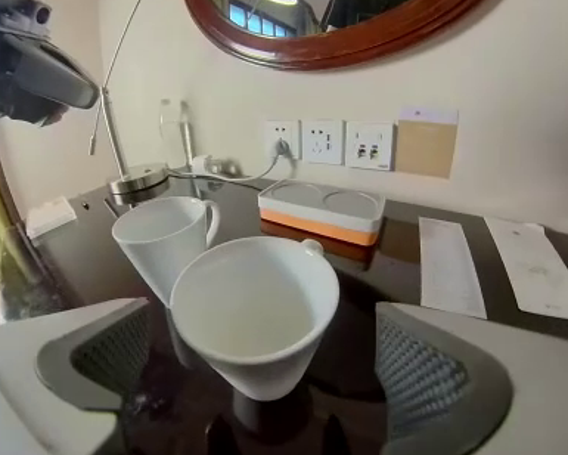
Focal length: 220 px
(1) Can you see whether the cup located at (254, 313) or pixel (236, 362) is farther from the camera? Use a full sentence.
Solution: Seen from the camera, of the cup located at (254, 313) and pixel (236, 362) the further one is the cup located at (254, 313).
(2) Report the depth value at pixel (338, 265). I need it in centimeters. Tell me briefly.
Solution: Looking through the camera, pixel (338, 265) is about 26.6 cm away.
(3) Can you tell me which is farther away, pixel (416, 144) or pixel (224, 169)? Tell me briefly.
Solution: For pixel (416, 144) versus pixel (224, 169), the deeper object is pixel (224, 169).
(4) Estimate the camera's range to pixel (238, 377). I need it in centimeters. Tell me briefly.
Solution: Pixel (238, 377) sits 9.9 cm from the camera.
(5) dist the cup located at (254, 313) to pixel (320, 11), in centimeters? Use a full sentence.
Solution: distance from the cup located at (254, 313) to pixel (320, 11) is roughly 48.1 cm
